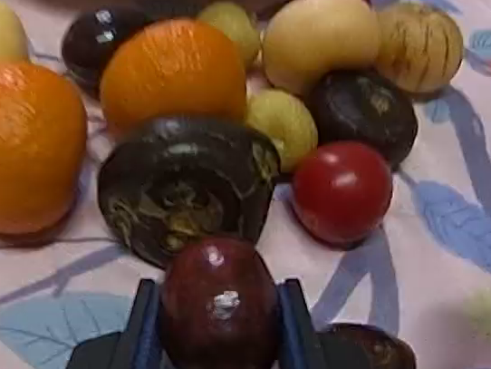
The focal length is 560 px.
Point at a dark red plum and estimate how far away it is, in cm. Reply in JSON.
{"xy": [218, 326], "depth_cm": 10.1}
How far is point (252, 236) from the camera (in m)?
0.148
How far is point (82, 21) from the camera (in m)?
0.182
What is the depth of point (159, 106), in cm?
15.3
